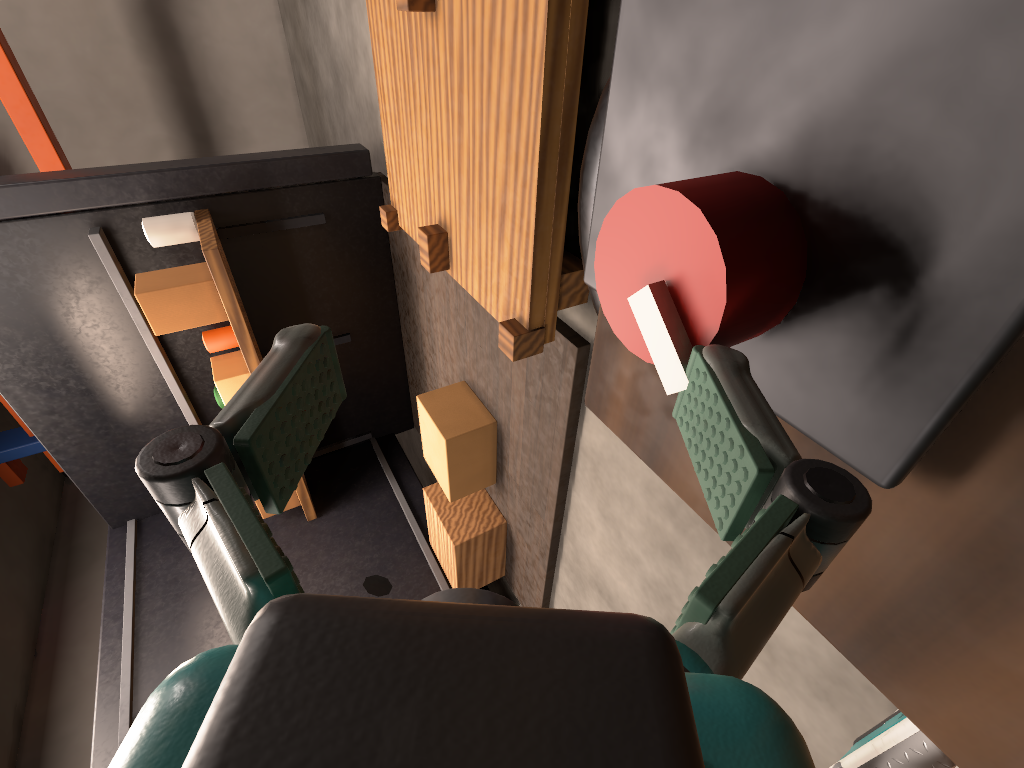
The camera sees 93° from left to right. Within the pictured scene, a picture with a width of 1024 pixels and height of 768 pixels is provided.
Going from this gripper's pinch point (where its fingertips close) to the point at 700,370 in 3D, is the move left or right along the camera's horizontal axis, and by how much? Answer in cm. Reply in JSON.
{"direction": "right", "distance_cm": 4.8}

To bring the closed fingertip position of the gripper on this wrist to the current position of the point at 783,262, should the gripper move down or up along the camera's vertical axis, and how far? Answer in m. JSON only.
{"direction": "up", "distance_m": 0.028}

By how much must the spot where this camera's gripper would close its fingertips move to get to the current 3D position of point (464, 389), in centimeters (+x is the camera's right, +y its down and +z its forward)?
(-26.7, 3.5, 258.3)

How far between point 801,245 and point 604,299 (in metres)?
0.057

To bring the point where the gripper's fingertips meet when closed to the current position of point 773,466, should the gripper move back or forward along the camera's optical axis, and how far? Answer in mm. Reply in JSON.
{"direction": "back", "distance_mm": 38}

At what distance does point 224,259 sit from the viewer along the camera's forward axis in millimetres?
2517

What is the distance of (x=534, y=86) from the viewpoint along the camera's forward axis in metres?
1.155

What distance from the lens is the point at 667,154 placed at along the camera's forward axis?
0.160 meters

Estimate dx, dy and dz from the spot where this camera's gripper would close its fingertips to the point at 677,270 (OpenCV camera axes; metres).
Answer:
(0.045, -0.026, -0.006)

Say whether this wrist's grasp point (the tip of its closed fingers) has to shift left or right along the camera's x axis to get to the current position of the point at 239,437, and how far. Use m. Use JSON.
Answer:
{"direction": "left", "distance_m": 0.054}

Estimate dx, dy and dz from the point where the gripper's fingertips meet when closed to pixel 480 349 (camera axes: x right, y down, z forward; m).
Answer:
(-0.159, -0.170, 2.304)

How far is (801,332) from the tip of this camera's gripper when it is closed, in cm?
8.4

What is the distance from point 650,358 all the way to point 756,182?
2.20 inches

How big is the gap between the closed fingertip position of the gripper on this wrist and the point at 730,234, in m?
0.066

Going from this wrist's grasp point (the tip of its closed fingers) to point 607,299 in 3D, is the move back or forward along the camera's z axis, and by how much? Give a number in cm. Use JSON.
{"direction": "forward", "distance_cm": 2.3}

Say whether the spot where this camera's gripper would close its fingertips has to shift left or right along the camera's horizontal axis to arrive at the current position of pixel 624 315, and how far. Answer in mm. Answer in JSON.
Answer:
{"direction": "right", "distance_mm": 37}

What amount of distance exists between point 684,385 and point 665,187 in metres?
0.052

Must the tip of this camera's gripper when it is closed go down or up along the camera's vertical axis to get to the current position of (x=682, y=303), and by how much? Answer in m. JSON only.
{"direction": "up", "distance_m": 0.018}

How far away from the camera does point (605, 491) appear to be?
189.6cm

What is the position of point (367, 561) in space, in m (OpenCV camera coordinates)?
(-0.996, 1.223, 3.325)
